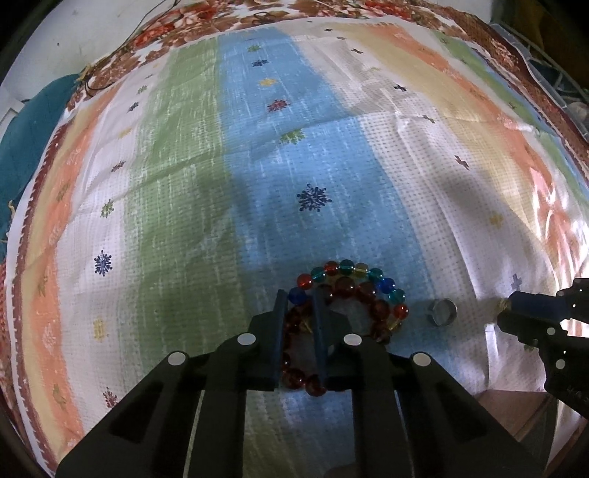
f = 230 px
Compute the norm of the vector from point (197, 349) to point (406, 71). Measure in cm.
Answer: 37.9
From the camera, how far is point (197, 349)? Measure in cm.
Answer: 11.9
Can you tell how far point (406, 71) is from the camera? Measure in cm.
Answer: 21.6
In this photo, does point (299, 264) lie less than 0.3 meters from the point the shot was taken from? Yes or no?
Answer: Yes.
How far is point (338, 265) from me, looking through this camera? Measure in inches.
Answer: 5.2
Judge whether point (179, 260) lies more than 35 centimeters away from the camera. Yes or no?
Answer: No.
